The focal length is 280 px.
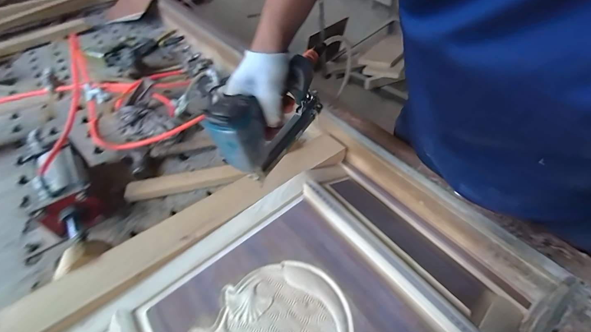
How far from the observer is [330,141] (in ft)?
2.124

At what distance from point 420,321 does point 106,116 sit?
0.964m

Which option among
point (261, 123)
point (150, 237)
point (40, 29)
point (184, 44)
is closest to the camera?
point (261, 123)

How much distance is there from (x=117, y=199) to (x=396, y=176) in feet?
2.044

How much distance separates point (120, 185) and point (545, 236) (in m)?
0.854

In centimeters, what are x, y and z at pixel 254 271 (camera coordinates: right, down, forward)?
(-6.8, 17.4, 46.4)

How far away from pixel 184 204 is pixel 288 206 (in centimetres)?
26.2

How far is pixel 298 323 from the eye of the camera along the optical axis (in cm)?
41.0

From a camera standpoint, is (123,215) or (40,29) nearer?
(123,215)

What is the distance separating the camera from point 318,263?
0.460 m

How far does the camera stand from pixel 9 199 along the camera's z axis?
26.14 inches

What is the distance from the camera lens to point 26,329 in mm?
396

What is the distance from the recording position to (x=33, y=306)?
1.384 feet

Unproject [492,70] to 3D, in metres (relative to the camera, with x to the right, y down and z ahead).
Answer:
(0.124, -0.061, 0.177)

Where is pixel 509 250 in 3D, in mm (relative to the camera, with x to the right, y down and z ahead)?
(339, 133, 445)

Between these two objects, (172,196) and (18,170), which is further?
(18,170)

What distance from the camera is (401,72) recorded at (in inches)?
62.91

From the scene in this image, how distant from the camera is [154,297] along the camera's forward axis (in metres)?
0.450

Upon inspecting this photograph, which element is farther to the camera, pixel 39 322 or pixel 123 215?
pixel 123 215

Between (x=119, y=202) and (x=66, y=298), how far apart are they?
243mm

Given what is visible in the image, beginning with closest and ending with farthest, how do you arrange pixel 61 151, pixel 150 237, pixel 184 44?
1. pixel 150 237
2. pixel 61 151
3. pixel 184 44

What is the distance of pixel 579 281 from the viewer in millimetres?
392

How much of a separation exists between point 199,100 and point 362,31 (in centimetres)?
217.1
